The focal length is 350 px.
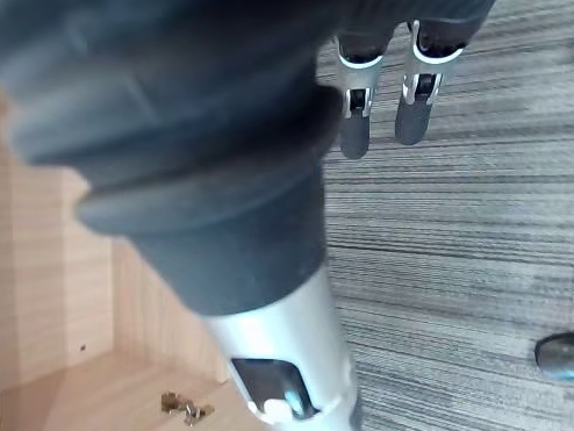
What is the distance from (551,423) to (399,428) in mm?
234

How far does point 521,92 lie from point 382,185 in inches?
9.26

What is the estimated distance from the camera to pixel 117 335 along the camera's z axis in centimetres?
84.9

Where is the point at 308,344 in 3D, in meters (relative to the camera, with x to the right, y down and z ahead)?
(0.004, 0.026, 0.070)

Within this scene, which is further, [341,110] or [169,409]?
[169,409]

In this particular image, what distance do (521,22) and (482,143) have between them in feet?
0.56

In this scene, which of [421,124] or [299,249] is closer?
[299,249]

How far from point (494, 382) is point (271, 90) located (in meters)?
0.64

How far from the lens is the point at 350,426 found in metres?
0.09

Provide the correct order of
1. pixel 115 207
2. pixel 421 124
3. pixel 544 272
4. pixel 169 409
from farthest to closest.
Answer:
pixel 169 409 > pixel 544 272 > pixel 421 124 > pixel 115 207

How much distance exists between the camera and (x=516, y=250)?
1.668 feet

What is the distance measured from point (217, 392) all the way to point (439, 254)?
490 millimetres

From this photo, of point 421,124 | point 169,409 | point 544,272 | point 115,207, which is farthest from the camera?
point 169,409

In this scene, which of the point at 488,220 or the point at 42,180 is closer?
the point at 488,220

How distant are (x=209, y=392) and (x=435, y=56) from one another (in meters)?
0.70

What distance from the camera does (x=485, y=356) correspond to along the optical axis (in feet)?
1.74

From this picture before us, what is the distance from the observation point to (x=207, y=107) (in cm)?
4.7

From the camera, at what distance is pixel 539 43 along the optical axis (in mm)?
490

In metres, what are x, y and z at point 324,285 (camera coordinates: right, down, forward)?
(0.008, 0.014, 0.072)

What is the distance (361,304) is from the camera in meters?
0.63

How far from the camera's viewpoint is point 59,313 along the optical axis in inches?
29.62

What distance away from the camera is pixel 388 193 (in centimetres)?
60.3

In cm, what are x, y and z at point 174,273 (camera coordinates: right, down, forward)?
(-2.1, 1.1, 6.5)
